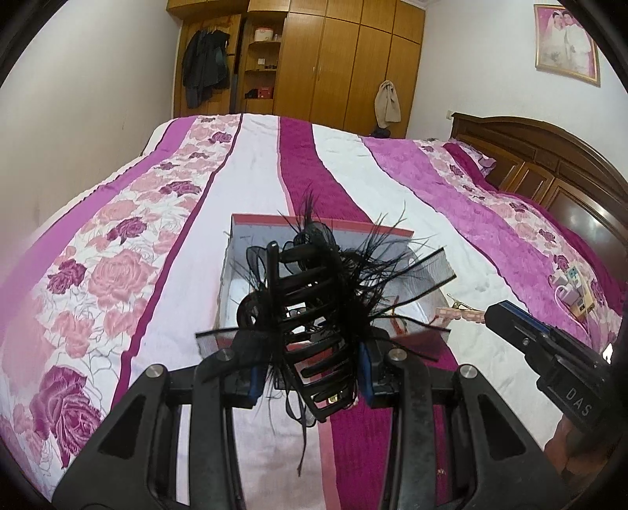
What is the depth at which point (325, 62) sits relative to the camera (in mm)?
1978

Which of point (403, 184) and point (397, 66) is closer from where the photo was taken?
point (403, 184)

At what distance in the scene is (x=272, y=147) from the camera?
0.99 m

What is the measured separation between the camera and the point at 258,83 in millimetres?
2357

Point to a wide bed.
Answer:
[251, 165]

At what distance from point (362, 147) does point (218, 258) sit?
1.05 metres

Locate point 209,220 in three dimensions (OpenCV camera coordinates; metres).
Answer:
(-0.195, -0.058, 0.437)

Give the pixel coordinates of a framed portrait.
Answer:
[567,43]

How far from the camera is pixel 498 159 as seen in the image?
45.19 inches

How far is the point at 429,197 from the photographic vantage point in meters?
0.78

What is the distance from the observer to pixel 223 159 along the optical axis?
0.79 meters

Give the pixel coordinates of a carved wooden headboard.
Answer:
(550, 169)

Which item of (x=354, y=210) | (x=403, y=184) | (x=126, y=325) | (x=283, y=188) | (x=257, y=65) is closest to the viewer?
(x=126, y=325)

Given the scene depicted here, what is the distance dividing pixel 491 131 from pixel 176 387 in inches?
79.79

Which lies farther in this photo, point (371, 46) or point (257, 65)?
point (257, 65)

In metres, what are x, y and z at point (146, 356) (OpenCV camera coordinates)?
(-0.177, 0.115, 0.198)

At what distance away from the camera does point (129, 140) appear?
5.408 ft

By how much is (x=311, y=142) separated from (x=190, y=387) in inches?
46.79

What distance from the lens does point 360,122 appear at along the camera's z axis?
7.950ft

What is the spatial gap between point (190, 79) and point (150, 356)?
124.04 inches
